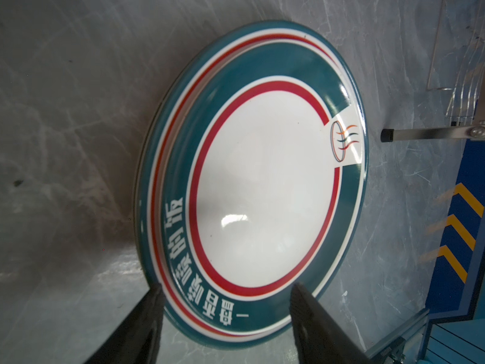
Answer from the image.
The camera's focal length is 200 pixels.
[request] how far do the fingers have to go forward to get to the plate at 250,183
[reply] 0.059 metres forward.
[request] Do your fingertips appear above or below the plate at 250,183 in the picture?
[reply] In the picture, the fingertips are below the plate at 250,183.
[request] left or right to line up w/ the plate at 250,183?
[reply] Hmm, right.
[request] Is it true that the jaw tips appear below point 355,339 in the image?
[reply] No.
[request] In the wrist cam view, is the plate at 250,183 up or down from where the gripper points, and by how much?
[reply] Go 0.023 metres up.
